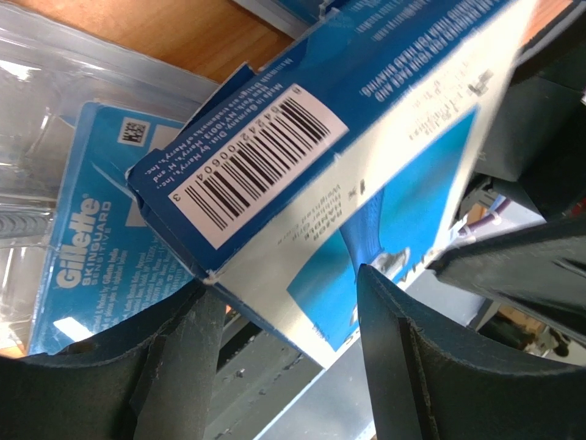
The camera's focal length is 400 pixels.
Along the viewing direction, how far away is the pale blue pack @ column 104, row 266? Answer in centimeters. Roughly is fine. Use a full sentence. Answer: From the viewpoint of this photo, the pale blue pack @ column 104, row 266 is 12 cm away.
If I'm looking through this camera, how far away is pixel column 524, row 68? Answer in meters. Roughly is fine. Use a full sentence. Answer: Pixel column 524, row 68 lies at roughly 0.18 m from the camera.
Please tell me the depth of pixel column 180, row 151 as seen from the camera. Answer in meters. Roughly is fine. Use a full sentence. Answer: The camera sees pixel column 180, row 151 at a depth of 0.09 m.
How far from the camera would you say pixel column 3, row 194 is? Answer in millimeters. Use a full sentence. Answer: The distance from the camera to pixel column 3, row 194 is 99 mm.
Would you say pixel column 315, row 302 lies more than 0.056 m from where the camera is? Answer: yes
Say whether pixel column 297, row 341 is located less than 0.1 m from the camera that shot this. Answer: no
